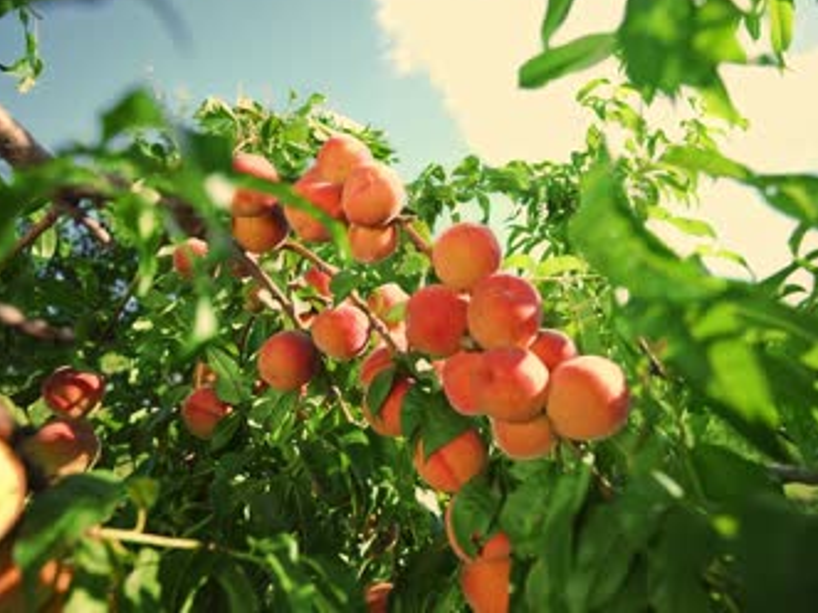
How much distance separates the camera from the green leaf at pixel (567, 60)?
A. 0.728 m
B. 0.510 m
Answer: A
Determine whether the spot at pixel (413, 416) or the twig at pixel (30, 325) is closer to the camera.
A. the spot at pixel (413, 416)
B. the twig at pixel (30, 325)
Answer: B
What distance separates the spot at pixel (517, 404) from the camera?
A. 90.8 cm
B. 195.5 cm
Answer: A
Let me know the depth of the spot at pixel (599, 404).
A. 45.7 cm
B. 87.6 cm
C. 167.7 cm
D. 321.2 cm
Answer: B
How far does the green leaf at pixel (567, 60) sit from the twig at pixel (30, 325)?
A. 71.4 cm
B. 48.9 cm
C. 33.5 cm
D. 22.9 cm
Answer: B
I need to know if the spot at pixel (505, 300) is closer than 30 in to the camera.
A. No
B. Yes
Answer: A
